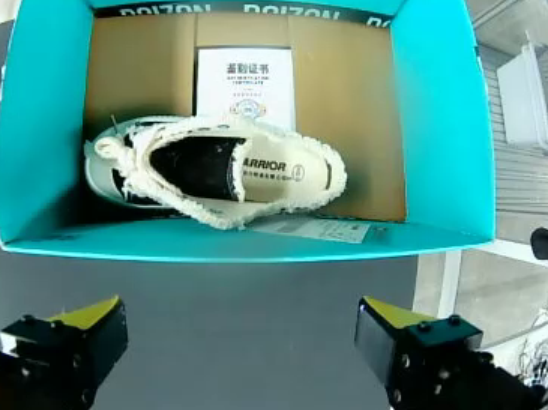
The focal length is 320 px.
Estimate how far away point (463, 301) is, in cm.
116.9
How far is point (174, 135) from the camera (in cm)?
26.0
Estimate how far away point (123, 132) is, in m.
0.29
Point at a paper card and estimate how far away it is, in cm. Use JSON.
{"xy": [245, 84], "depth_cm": 34.7}
